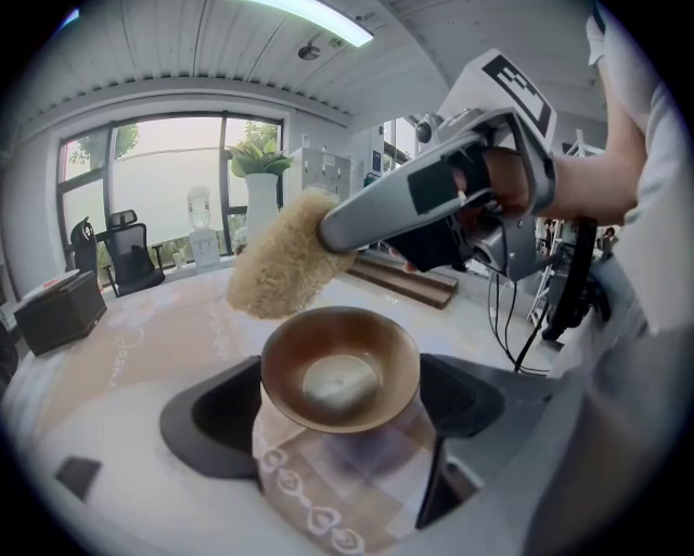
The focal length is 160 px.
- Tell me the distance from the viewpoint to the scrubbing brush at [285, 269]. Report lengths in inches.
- 3.5 in
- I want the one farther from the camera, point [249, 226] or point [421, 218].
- point [249, 226]
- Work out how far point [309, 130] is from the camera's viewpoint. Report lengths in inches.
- 84.0 in
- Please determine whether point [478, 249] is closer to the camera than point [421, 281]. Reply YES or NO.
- YES
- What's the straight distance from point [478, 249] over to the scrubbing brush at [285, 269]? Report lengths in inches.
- 5.3 in
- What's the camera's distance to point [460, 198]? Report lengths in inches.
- 2.6 in
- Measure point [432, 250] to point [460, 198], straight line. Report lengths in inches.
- 2.6 in
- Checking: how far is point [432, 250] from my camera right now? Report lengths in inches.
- 5.0 in
